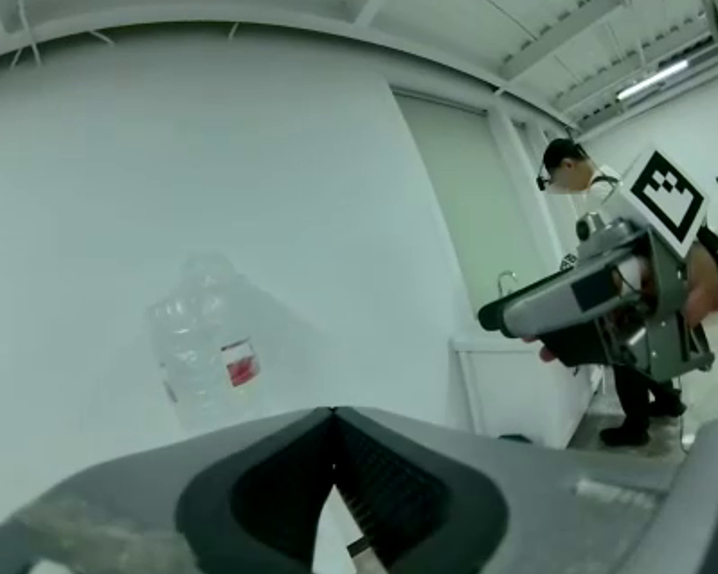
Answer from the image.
Input: Could you estimate how far pixel 423,396 is from the camera? Round it.
Output: 1.3 metres.
Input: delta depth pixel 438,150 vs pixel 412,272? Round it.
Output: 0.4 metres.
Input: Give the depth of pixel 90,295 relative to the camera. Round it.
Output: 0.7 metres.
Input: What's the as-the-crow-flies distance from pixel 524,412 to pixel 513,150? Round it.
Output: 2.2 metres.
Input: Need depth of pixel 524,412 from the camera. Round it.
Output: 1.3 metres.
Input: Which of these two is further from the camera: pixel 188,202, pixel 513,150?
Output: Pixel 513,150.
